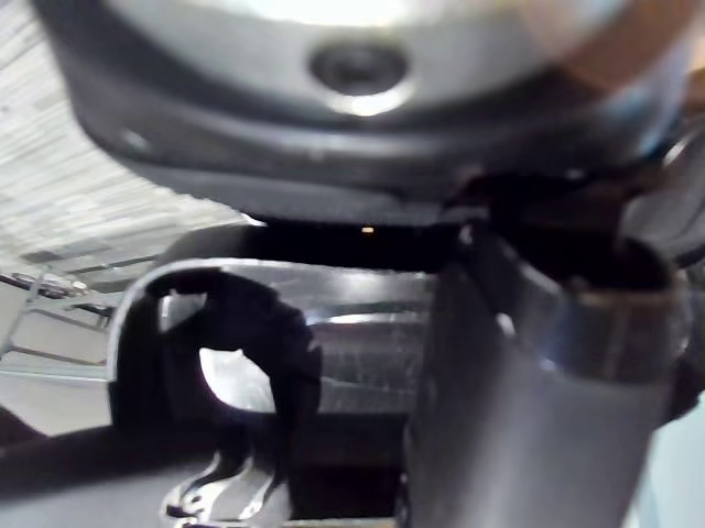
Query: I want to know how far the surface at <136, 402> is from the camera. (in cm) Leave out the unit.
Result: 8.2
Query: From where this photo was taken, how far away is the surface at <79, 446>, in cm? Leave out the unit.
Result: 7.0
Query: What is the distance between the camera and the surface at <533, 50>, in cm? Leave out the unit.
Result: 8.2
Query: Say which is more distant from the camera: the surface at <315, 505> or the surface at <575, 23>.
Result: surface at <315, 505>
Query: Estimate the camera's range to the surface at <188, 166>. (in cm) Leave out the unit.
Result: 9.9
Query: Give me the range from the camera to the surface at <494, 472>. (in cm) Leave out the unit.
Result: 4.4
